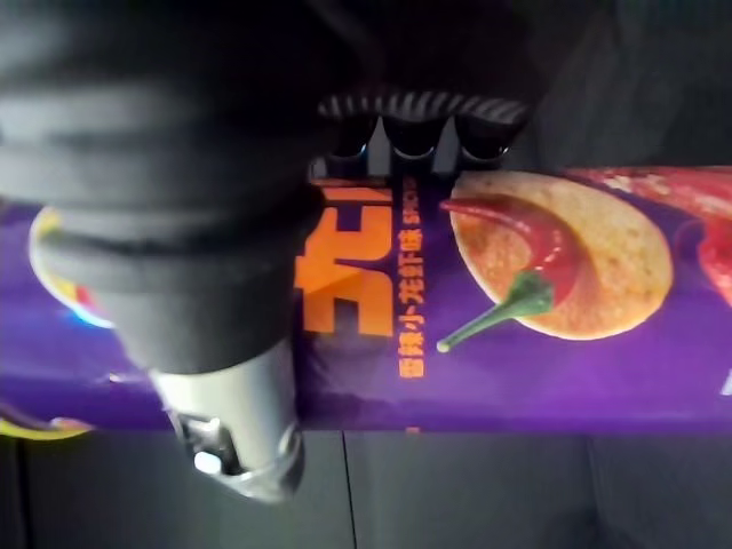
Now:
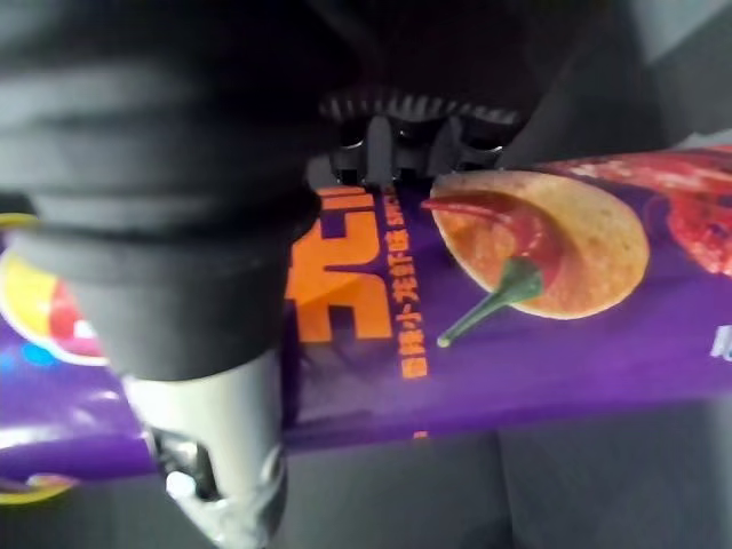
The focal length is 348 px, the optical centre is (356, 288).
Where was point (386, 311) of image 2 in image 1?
moved
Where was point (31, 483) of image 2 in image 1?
moved
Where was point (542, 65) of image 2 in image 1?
on the gripper
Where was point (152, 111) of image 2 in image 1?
on the gripper
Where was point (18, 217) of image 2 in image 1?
hidden
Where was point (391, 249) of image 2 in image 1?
moved
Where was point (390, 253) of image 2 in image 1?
moved
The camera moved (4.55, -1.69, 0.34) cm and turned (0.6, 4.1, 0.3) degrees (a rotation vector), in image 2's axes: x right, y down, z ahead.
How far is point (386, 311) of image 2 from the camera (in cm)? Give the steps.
In image 1: it moved, so can't triangulate
Estimated depth ≈ 8.2 cm
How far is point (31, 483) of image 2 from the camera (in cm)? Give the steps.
In image 1: it moved, so can't triangulate
Estimated depth ≈ 8.4 cm
